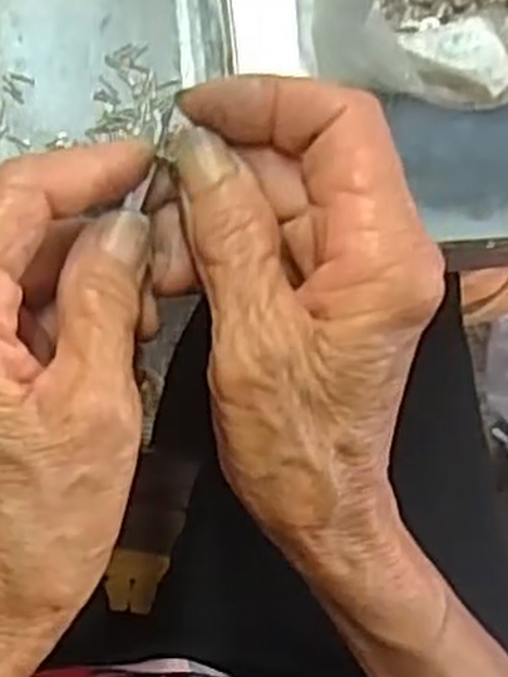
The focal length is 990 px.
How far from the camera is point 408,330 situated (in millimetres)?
236

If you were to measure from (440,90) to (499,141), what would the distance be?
0.030 metres

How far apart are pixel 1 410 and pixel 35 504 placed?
0.072 feet

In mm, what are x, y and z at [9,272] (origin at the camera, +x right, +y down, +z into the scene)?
(-54, -15, 216)

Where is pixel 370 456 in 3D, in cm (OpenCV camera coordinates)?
(2.8, 2.9, 24.6)

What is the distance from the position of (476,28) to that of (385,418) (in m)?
0.155

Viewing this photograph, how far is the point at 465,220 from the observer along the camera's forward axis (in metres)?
0.335

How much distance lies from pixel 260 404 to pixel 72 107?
134 mm

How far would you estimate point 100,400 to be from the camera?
21.4cm

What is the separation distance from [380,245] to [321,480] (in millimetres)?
56

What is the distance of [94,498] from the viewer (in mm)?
215

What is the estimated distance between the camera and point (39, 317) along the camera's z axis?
246mm

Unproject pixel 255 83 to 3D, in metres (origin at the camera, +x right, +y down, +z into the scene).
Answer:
(-0.001, -0.059, 0.240)

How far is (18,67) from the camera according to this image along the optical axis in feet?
1.018

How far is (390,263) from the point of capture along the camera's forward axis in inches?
9.14

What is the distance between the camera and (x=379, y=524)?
25.6cm

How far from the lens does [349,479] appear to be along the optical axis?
24.4 cm
